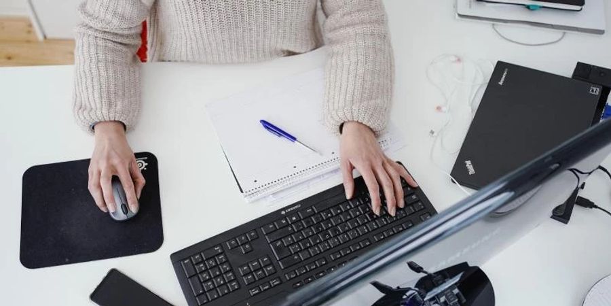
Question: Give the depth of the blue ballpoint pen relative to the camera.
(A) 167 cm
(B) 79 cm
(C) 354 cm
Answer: A

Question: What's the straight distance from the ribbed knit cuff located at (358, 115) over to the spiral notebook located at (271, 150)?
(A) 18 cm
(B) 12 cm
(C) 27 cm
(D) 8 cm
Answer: A

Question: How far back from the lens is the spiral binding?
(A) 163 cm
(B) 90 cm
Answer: A

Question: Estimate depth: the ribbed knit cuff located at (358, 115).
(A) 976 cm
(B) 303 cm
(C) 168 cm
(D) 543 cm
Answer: C

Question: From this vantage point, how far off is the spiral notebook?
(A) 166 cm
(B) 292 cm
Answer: A

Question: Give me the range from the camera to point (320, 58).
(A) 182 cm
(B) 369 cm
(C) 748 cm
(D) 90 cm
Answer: A

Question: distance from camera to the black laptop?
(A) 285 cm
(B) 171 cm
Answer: B

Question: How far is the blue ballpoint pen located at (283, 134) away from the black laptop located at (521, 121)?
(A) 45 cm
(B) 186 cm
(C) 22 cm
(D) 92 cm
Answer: A

